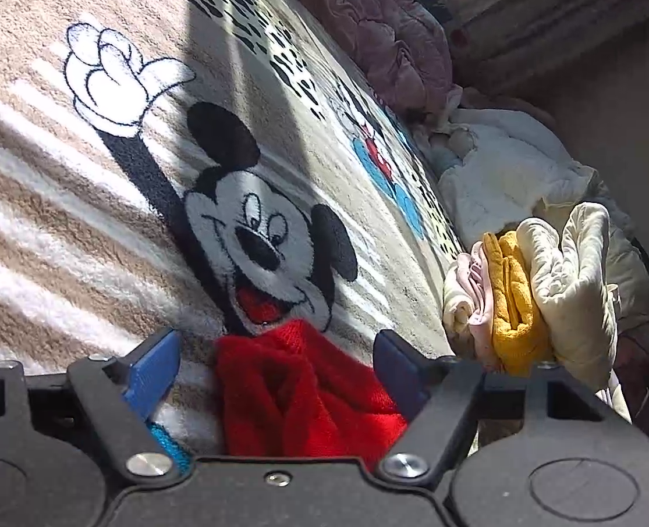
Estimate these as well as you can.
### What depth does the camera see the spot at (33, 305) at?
About 106 millimetres from the camera.

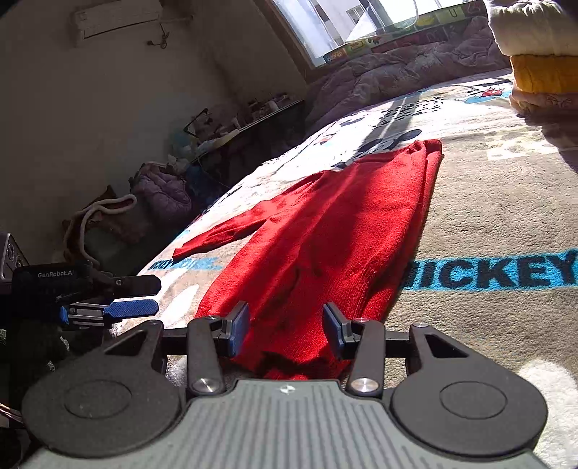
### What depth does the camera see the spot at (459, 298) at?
About 147 millimetres from the camera.

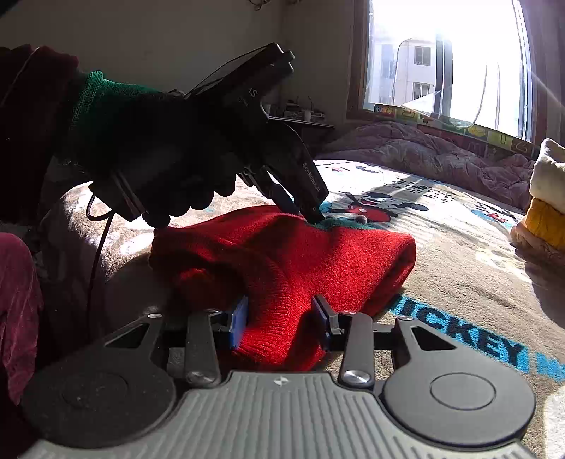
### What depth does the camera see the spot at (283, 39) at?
About 1962 millimetres from the camera.

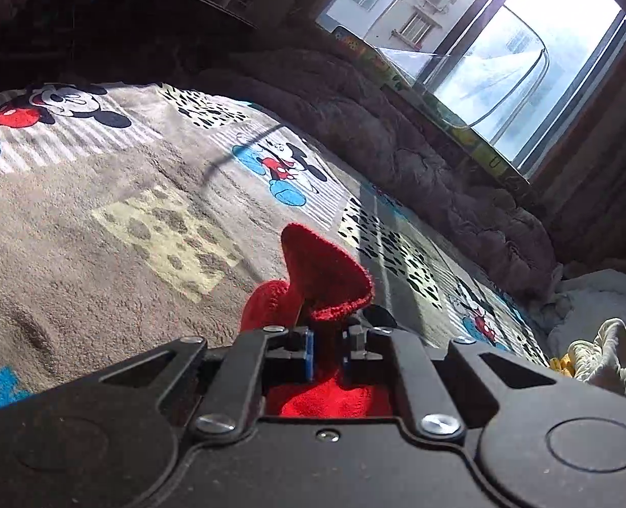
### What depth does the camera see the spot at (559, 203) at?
About 1593 millimetres from the camera.

